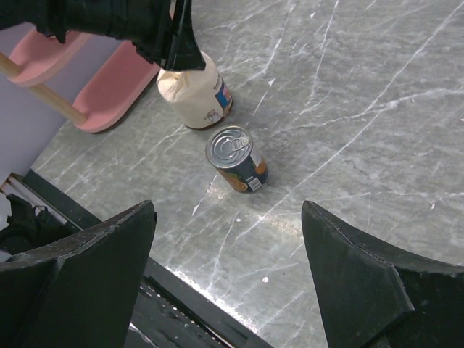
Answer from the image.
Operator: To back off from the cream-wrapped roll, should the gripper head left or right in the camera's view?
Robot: Right.
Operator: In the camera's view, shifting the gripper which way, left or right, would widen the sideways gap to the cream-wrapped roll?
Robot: Right.
